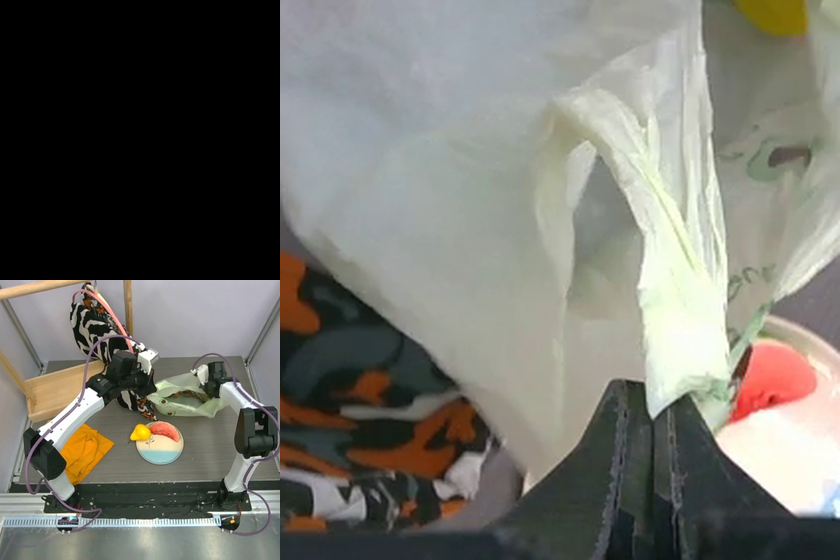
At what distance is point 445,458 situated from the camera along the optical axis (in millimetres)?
304

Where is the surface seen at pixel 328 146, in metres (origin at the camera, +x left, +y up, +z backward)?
(0.112, 0.065, -0.401)

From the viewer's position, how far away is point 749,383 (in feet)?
1.281

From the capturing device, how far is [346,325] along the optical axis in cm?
40.4

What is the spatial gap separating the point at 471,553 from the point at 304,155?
0.393 m

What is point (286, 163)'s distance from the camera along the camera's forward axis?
1.328ft

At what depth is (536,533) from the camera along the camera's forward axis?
0.263 feet

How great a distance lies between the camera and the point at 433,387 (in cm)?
39.6

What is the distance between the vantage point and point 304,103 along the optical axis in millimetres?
407

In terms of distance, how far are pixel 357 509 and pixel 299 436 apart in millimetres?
127

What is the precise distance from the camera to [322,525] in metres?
0.176

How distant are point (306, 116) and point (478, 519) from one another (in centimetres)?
21.8

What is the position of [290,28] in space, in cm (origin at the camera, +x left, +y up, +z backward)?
(13.6, 12.9, -42.3)

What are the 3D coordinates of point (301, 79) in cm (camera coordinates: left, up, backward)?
(12.8, 9.9, -41.0)

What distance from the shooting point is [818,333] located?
42.7 cm
